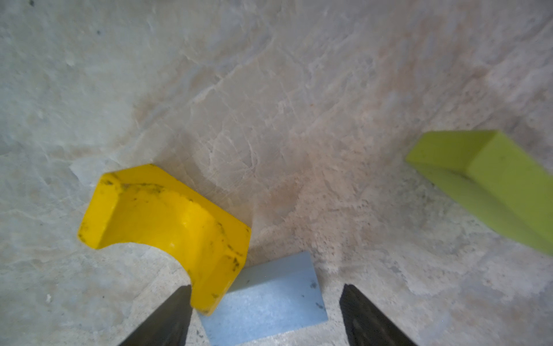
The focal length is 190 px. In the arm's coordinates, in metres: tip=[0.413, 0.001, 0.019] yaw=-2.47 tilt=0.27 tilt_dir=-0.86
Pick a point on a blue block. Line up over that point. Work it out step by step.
Blue block: at (269, 296)
Where the gripper would land: (265, 296)
Gap right in the picture ≈ 0.003 m
Gap up in the picture ≈ 0.002 m
Picture right, in the arm's axes = (cos(yaw), sin(yaw)) = (cos(-2.47), sin(-2.47)) = (-0.783, -0.622)
Picture up, in the arm's axes = (-sin(yaw), cos(yaw)) = (0.622, -0.783)
Move = gap right * picture right + gap up * picture up = 0.003 * (-0.783, -0.622) + 0.002 * (0.622, -0.783) = (-0.001, -0.003) m
New position = tip + move = (0.413, 0.001) + (-0.001, -0.003) = (0.412, -0.002) m
Length of the move = sqrt((-0.001)^2 + (-0.003)^2) = 0.003 m
Lined up to begin with (within 0.02 m)? 0.003 < 0.02, so yes
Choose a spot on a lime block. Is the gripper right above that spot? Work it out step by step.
Lime block: at (490, 185)
Where the gripper would land: (265, 296)
Gap right in the picture ≈ 0.075 m
Gap up in the picture ≈ 0.056 m
Picture right, in the arm's axes = (cos(yaw), sin(yaw)) = (cos(-2.47), sin(-2.47)) = (-0.783, -0.622)
Picture up, in the arm's axes = (-sin(yaw), cos(yaw)) = (0.622, -0.783)
Move = gap right * picture right + gap up * picture up = 0.075 * (-0.783, -0.622) + 0.056 * (0.622, -0.783) = (-0.024, -0.090) m
New position = tip + move = (0.413, 0.001) + (-0.024, -0.090) = (0.389, -0.089) m
Length of the move = sqrt((-0.024)^2 + (-0.090)^2) = 0.093 m
Lined up (within 0.02 m)? 0.093 >= 0.02, so no
